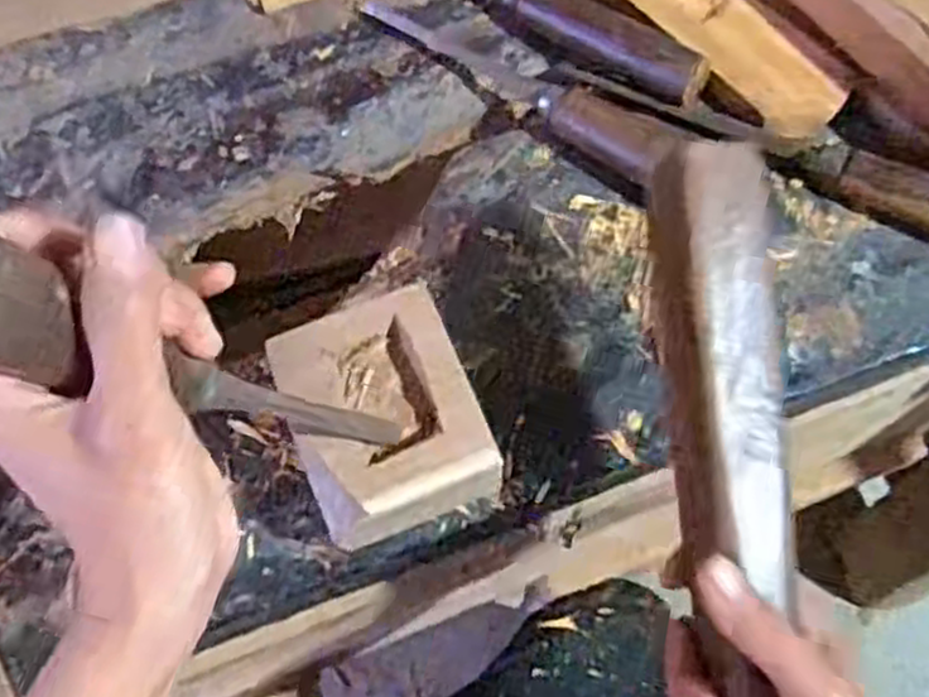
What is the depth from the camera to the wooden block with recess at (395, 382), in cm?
45.8
